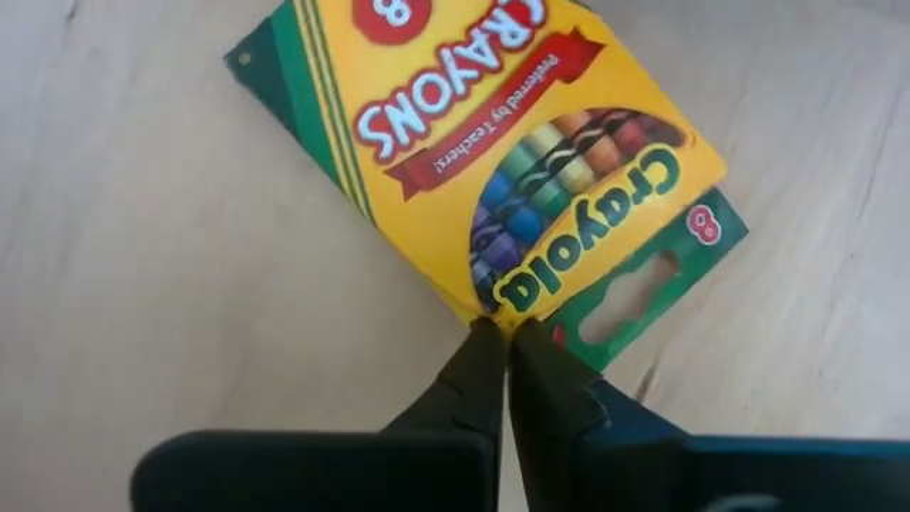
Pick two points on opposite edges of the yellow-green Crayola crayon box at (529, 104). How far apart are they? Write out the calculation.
True size ≈ 6.5 cm
Edges: (387, 238), (609, 30)
Apparent size = √((609 − 387)² + (238 − 30)²) = 304 px
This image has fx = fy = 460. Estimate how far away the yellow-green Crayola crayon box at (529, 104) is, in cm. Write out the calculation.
Depth = focal length × true size / apparent size = 460 × 6.5 / 304 = 9.8 cm
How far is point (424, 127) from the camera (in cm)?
9.8
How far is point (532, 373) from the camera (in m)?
0.079
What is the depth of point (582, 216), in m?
0.099
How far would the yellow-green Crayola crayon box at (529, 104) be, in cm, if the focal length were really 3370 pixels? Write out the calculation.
Depth = focal length × true size / apparent size = 3370 × 6.5 / 304 = 72.1 cm
